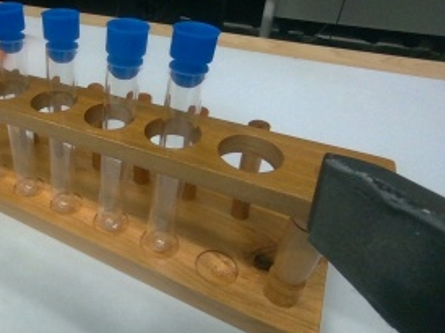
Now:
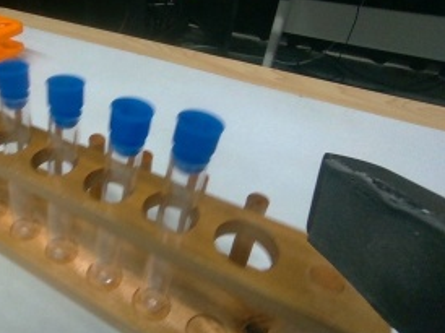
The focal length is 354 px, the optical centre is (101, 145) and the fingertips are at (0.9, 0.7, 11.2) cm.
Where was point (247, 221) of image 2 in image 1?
[250, 135]
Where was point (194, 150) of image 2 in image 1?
[192, 55]
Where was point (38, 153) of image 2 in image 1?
[37, 96]
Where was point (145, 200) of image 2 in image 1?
[146, 125]
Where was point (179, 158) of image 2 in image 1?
[177, 69]
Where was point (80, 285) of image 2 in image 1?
[87, 232]
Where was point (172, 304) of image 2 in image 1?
[181, 243]
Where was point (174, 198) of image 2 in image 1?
[174, 122]
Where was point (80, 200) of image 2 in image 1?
[81, 129]
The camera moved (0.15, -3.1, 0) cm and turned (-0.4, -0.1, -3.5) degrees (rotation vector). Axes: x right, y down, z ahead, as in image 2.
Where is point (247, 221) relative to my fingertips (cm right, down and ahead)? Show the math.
Same point in image 1: (250, 135)
Lens distortion: small
Without the rotation = (250, 135) rotated by (0.4, 0.1, 3.5) degrees = (251, 142)
Disparity in y = 142 - 221 = -79 px
Pixels from centre = 142 - 145 = -3 px
Depth = (focal length * move down - pixels from centre * move ahead) / disparity = (354 * (-3.1) - (-3) * 0) / (-79) = (-1097.4 - 0) / (-79) = -1097.4 / (-79) = 13.9 cm
Right of the camera = (x - centre x) * depth / focal length = (247 - 101) * 13.9 / 354 = 5.7 cm
Down from the camera = (y - centre y) * depth / focal length = (221 - 145) * 13.9 / 354 = 3.0 cm
Offset = (right, down, depth) - fingertips = (5.7, 3.0, 13.9) - (0.9, 0.7, 11.2) = (4.8, 2.3, 2.7) cm
Would the fingertips close on that exact spot? no
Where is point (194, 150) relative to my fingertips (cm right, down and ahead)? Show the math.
Same point in image 1: (192, 55)
Lens distortion: small
Without the rotation = (192, 55) rotated by (0.4, 0.1, 3.5) degrees = (198, 58)
Disparity in y = 58 - 150 = -92 px
Pixels from centre = 58 - 145 = -87 px
Depth = (focal length * move down - pixels from centre * move ahead) / disparity = (354 * (-3.1) - (-87) * 0) / (-92) = (-1097.4 - 0) / (-92) = -1097.4 / (-92) = 11.9 cm
Right of the camera = (x - centre x) * depth / focal length = (194 - 101) * 11.9 / 354 = 3.1 cm
Down from the camera = (y - centre y) * depth / focal length = (150 - 145) * 11.9 / 354 = 0.2 cm
Offset = (right, down, depth) - fingertips = (3.1, 0.2, 11.9) - (0.9, 0.7, 11.2) = (2.2, -0.5, 0.7) cm
Would the fingertips close on that exact spot? maybe
